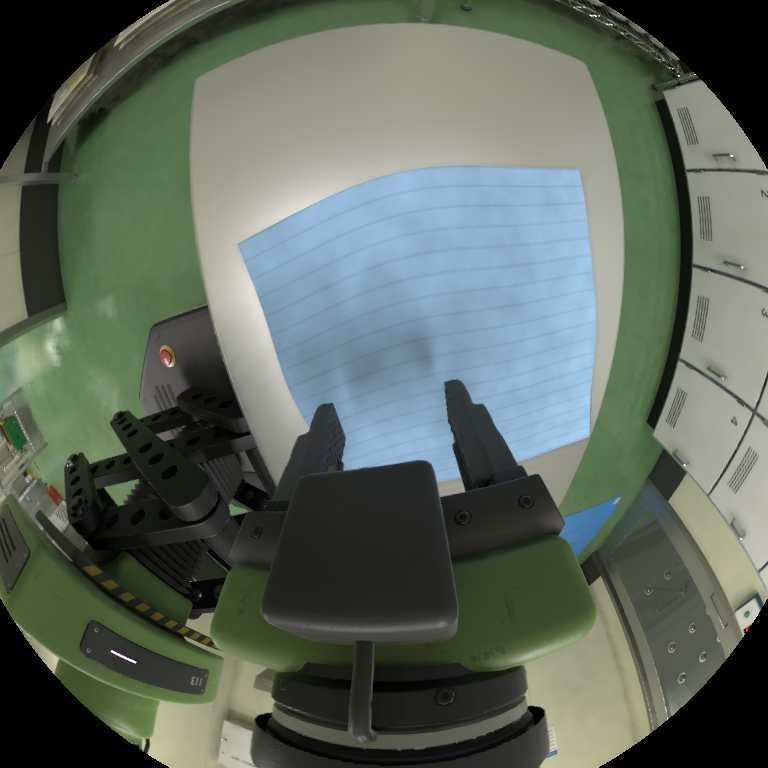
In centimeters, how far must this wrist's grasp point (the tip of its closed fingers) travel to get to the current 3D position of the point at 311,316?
8.6

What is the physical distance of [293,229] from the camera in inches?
5.78

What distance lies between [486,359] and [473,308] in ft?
0.134

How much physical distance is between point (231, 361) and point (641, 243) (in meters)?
1.085

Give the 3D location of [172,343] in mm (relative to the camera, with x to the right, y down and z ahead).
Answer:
(-406, -78, 391)

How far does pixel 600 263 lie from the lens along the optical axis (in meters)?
0.149

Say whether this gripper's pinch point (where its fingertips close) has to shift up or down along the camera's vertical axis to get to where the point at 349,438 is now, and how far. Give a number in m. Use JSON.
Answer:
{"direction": "down", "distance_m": 0.030}

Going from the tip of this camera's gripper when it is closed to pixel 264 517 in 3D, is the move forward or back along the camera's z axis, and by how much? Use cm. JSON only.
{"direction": "back", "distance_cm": 8.6}

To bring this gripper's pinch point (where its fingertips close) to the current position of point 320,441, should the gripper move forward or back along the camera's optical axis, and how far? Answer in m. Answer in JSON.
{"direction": "back", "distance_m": 0.035}

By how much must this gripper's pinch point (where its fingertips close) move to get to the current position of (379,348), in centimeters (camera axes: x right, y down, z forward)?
(-0.8, -4.2, 2.8)

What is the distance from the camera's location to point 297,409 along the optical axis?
0.210 meters

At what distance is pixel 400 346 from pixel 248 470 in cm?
46.4

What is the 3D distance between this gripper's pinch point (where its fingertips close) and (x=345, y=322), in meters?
0.069

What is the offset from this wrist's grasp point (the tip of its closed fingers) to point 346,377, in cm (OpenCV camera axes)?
(-3.3, -2.1, 3.9)

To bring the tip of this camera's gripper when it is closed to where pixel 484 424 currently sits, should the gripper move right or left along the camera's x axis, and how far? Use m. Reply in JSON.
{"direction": "right", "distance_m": 0.038}

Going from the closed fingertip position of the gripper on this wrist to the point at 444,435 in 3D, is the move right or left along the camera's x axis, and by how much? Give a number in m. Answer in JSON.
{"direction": "right", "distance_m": 0.047}

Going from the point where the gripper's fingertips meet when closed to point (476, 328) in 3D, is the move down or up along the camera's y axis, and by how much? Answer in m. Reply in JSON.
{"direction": "up", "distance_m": 0.056}

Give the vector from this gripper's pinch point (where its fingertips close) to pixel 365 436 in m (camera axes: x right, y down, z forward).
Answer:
(-0.020, 0.028, 0.063)

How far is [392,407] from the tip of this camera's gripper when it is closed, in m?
0.050

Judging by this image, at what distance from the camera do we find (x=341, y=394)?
0.202 metres
